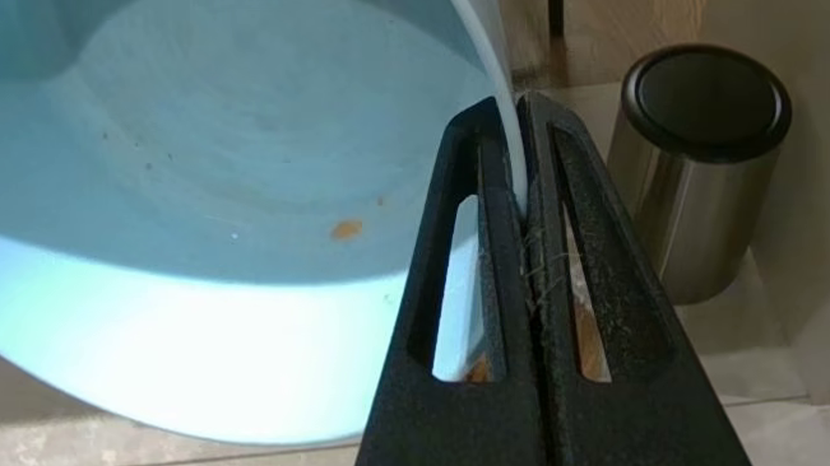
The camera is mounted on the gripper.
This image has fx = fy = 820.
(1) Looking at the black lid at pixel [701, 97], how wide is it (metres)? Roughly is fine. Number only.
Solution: 0.20
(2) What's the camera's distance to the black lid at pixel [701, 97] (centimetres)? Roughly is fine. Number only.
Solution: 100
